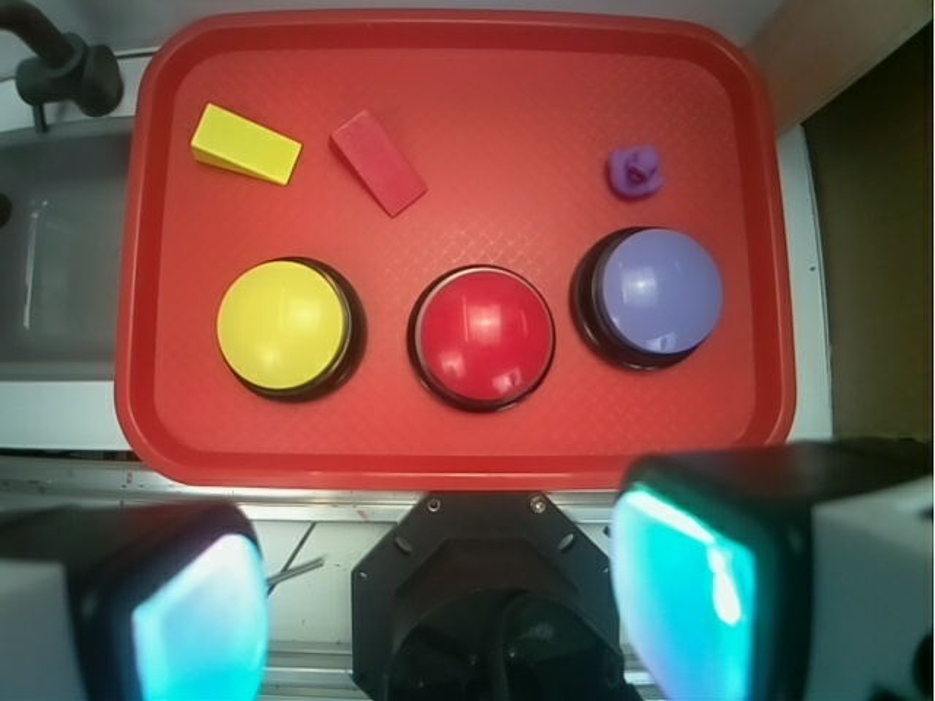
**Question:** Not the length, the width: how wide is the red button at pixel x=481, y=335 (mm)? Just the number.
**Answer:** 79

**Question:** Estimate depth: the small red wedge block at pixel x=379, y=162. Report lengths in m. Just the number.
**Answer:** 0.286

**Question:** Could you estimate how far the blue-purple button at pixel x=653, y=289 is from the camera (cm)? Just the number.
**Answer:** 25.8

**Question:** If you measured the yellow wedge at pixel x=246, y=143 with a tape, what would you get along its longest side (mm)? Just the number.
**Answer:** 60

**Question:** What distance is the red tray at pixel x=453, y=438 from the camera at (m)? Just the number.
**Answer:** 0.288

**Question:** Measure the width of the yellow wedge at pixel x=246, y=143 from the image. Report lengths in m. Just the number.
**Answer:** 0.032

